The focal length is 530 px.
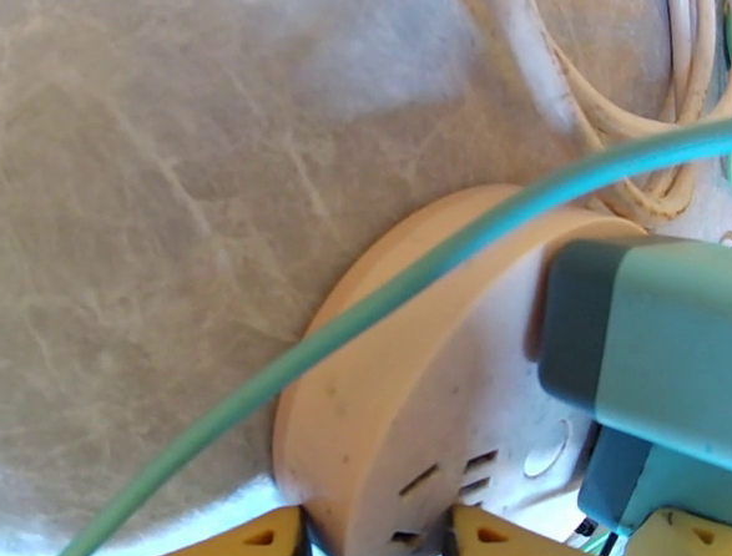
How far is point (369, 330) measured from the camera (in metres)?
0.081

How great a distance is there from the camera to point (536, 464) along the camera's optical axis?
0.330ft

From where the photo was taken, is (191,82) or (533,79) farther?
(533,79)

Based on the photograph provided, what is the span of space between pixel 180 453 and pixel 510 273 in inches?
2.49

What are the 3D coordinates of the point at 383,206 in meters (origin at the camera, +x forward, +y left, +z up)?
(0.092, -0.003, 0.012)

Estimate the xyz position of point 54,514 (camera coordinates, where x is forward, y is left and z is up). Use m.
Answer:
(0.076, 0.057, -0.044)

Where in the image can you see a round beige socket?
(420,409)

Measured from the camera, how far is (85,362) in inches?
2.85

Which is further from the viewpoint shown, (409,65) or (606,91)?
(606,91)

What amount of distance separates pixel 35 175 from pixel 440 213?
6.6 centimetres

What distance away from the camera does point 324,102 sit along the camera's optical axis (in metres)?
0.080

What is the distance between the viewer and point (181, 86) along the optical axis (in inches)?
2.64

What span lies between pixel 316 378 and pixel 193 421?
23 mm

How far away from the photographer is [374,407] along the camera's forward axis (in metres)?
0.076

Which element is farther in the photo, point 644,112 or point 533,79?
point 644,112

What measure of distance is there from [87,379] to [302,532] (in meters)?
0.043

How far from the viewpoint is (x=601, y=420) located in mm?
76

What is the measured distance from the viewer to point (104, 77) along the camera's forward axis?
0.199ft
